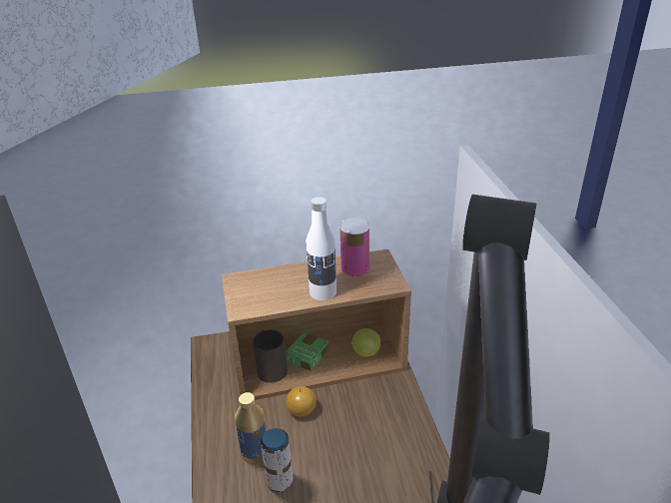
how far away is the box at (307, 350) from the camera in this shot
Reply in plain English.

It's roughly 149 centimetres from the lens.

Please tell me the depth of the bottle at (321, 253) as seen from the camera. Reply in plain English.

I'd estimate 126 centimetres.

is the can at (277, 459) closer than 76 centimetres to the camera

No

How far from the camera would you say pixel (280, 460) is? Reply in plain English.

Estimated at 116 centimetres.

Compute the depth of pixel (317, 354) in camera coordinates. Reply in plain English.

It's 148 centimetres away.

Compare the depth of pixel (108, 433) and pixel (123, 346). Which is farther? Reply in plain English.

Pixel (123, 346) is farther.

